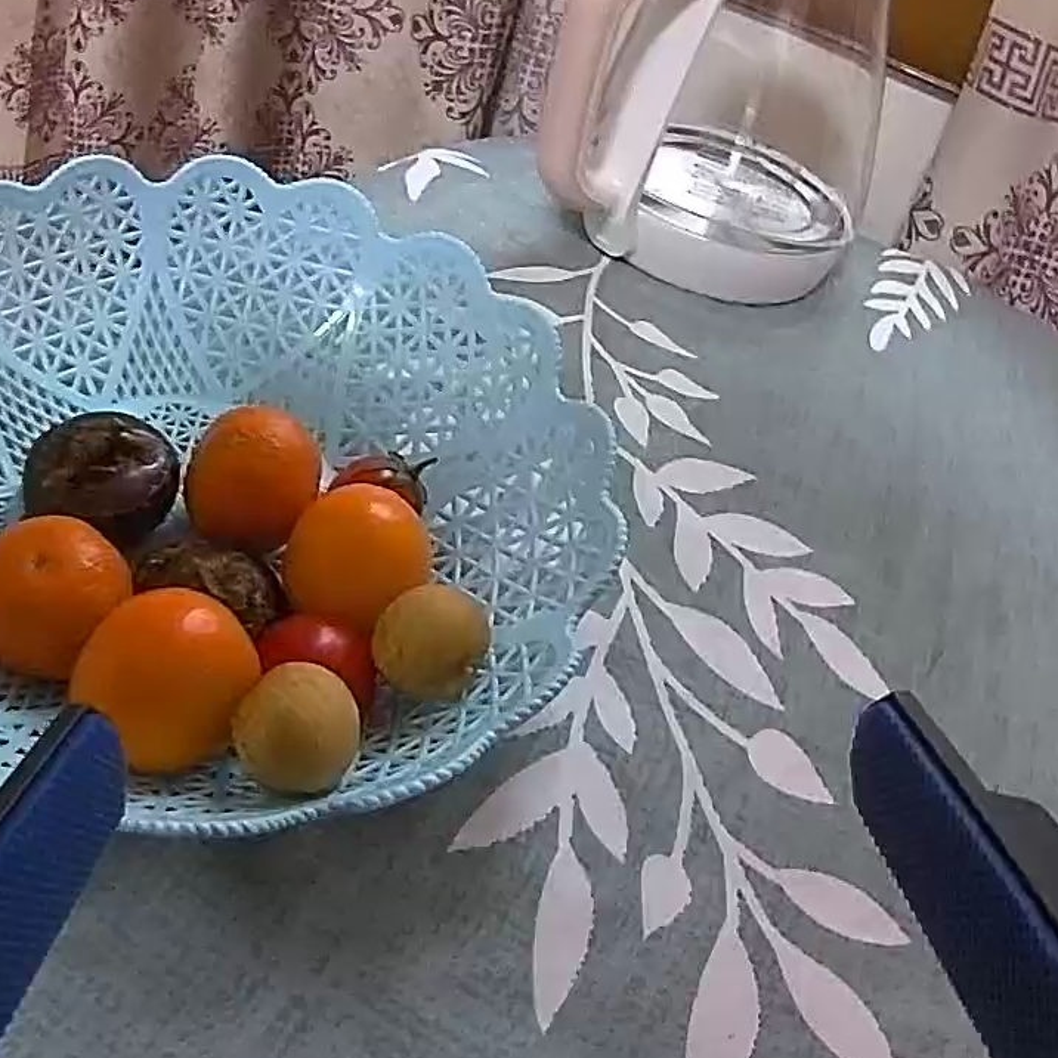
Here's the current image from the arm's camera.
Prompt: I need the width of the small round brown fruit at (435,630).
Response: Roughly 25 millimetres.

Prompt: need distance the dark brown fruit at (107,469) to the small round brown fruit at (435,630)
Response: Roughly 96 millimetres.

